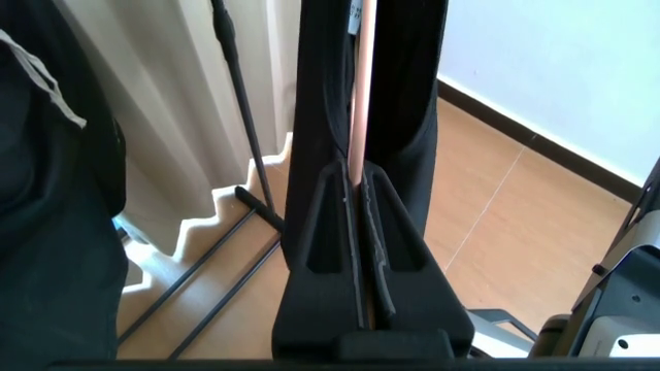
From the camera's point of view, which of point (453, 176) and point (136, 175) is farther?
point (453, 176)

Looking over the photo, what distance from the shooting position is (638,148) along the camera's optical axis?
1214mm

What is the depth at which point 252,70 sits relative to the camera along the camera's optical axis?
1009mm

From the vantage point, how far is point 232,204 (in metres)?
1.305

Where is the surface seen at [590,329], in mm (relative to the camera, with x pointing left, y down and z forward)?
(-238, 130, 303)

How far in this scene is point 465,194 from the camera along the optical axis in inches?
53.85

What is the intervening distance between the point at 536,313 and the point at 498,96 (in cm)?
87.4

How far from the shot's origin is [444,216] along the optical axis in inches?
51.70

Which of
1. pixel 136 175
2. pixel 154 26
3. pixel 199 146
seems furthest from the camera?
pixel 199 146

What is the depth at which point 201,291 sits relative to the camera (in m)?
1.135

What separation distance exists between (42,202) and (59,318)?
143 millimetres

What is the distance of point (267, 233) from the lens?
1.246 meters

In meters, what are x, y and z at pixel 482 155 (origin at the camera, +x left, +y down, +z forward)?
(-0.675, -0.135, 1.467)

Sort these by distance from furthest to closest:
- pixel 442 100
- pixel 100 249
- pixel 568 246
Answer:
pixel 442 100
pixel 568 246
pixel 100 249

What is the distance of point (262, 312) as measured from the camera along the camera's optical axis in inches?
43.44

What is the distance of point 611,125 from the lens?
1221 millimetres

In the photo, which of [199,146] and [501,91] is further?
[501,91]

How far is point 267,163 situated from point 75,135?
0.928 metres

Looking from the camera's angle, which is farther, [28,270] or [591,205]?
[591,205]

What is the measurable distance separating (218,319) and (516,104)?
4.670 feet

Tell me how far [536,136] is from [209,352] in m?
1.504

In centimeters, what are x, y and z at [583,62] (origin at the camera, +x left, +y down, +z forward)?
(-87.7, -42.5, 114.6)

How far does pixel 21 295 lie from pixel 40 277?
0.106 ft
